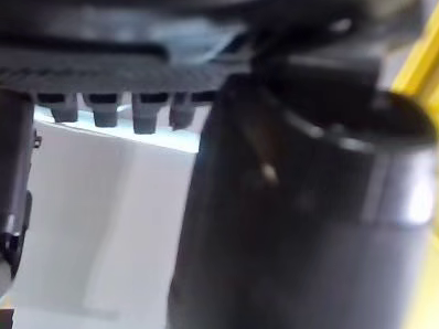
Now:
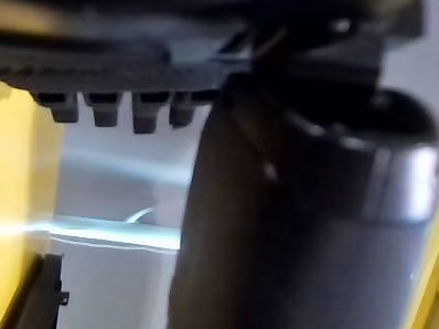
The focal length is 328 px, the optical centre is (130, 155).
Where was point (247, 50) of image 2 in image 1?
on the gripper
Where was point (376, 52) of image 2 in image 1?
on the gripper
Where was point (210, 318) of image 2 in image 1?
on the gripper
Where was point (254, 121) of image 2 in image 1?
on the gripper
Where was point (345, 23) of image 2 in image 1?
on the gripper
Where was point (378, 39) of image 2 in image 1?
on the gripper
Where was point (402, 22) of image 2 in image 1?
on the gripper
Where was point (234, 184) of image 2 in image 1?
on the gripper
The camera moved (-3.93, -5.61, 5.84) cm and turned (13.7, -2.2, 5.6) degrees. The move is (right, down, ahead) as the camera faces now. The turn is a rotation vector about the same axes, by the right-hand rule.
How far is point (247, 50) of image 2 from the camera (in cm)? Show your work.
Match in image 1: it moves with the camera, so can't triangulate
Depth ≈ 5.5 cm
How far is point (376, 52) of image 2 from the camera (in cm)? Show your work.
Match in image 1: it moves with the camera, so can't triangulate
Depth ≈ 4.9 cm
